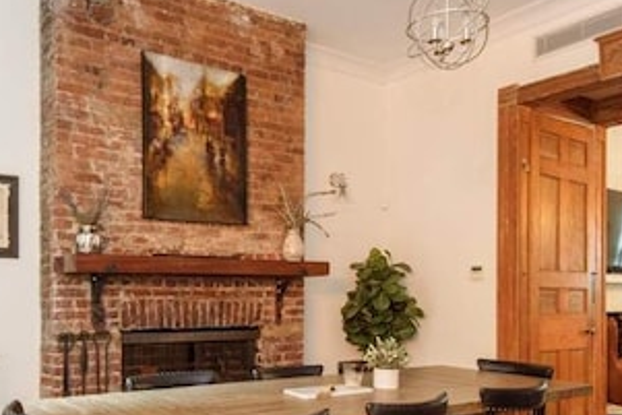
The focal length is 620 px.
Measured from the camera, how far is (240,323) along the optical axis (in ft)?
15.0

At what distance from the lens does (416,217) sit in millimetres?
5675

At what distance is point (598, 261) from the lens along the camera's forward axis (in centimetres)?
539

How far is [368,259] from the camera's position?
548 centimetres

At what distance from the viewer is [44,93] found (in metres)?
4.04

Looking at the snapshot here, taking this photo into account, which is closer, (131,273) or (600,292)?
(131,273)

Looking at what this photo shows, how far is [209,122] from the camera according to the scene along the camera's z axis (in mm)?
4633

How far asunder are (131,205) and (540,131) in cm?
314

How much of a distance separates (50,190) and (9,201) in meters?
0.27

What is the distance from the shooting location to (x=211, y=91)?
467 centimetres

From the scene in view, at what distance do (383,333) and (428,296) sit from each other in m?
0.55

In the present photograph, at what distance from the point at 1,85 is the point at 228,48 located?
5.40 ft

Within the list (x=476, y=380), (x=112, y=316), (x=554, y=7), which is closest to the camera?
(x=476, y=380)

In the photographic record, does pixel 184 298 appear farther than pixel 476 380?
Yes

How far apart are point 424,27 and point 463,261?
6.04 ft

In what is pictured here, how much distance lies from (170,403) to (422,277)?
3.43 m

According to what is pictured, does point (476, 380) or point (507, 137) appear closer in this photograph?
point (476, 380)

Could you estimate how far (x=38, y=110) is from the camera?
13.3ft

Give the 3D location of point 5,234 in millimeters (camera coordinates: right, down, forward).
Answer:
(-1941, 174, 3772)

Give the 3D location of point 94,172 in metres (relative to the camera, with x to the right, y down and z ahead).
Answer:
(-1.43, -0.22, 4.00)

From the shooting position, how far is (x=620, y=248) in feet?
23.0

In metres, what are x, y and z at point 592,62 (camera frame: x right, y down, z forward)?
(1.91, -0.95, 4.63)

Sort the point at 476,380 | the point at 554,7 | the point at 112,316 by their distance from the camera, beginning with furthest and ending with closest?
the point at 554,7 > the point at 112,316 > the point at 476,380
